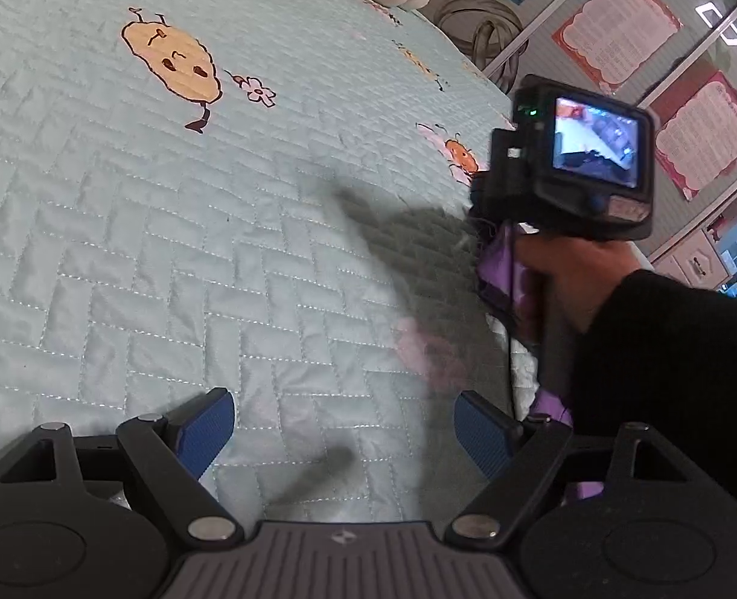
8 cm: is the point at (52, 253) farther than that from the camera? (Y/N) Y.
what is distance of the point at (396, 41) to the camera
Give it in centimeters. 73.5 cm.
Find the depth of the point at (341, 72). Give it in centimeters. 42.8 cm.
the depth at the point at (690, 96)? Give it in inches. 65.4 in.
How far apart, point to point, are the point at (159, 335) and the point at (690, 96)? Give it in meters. 2.520 m.
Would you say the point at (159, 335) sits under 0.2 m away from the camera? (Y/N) Y.
